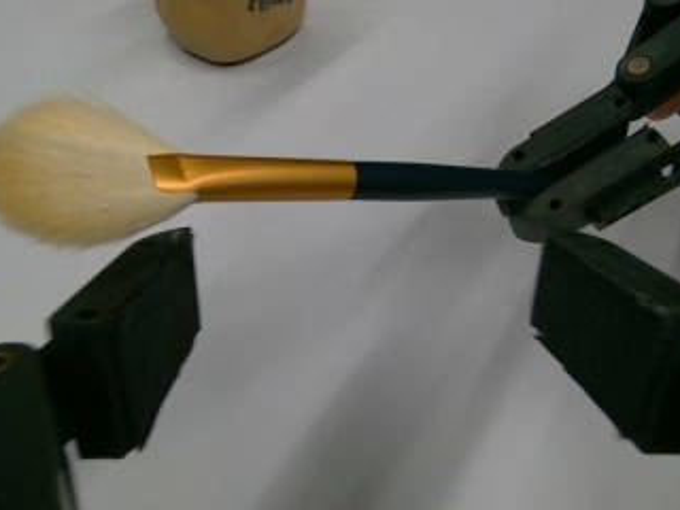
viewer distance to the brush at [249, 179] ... 7.7 cm
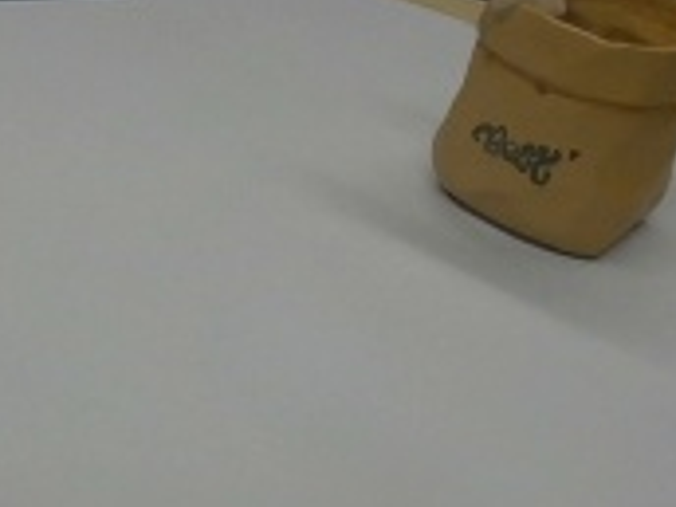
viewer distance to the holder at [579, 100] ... 27.5 cm
